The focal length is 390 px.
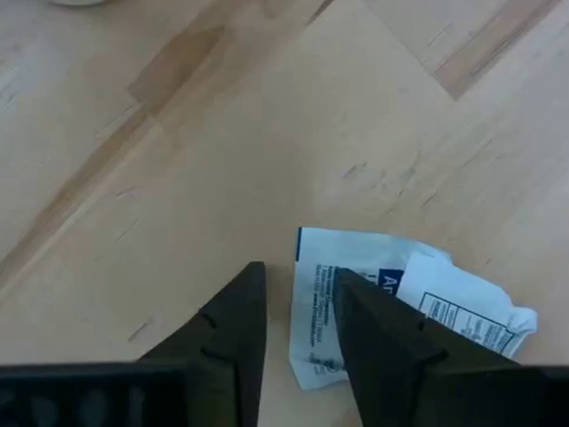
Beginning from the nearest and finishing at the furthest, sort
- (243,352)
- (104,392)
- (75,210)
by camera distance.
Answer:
(104,392) < (243,352) < (75,210)

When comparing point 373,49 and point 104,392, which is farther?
point 373,49

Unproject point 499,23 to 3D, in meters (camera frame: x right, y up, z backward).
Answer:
(0.047, 0.042, -0.086)

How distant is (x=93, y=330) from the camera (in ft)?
0.30

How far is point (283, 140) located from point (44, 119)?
2.18 inches

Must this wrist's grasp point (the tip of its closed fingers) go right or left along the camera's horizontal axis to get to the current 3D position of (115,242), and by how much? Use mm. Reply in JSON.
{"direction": "left", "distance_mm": 45}

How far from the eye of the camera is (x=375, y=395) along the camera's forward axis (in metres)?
0.08

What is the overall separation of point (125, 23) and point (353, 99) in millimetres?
54

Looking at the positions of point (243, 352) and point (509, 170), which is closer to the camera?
point (243, 352)

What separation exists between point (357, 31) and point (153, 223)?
63mm

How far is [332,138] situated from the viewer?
3.45 inches

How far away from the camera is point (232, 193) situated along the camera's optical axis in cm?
8.8

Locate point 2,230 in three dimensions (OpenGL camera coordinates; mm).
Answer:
(-67, -4, -88)

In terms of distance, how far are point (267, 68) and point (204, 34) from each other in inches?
0.62

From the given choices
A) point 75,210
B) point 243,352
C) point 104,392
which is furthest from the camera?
point 75,210

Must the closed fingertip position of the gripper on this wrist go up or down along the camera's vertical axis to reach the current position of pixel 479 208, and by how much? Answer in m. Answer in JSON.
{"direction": "up", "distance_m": 0.021}

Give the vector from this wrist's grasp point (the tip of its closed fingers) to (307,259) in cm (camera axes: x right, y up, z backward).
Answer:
(0.0, 0.9, 1.9)

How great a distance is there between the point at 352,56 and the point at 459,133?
30 mm

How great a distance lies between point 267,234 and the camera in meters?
0.09

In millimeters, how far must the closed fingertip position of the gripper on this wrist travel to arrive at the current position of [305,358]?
22

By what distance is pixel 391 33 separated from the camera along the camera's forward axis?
8.6 cm

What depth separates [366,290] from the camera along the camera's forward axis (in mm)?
90

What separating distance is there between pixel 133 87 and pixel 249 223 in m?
0.04

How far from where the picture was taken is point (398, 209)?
0.09 metres

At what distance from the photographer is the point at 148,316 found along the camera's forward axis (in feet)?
0.30

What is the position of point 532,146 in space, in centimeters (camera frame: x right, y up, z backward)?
(5.6, 1.5, -8.9)
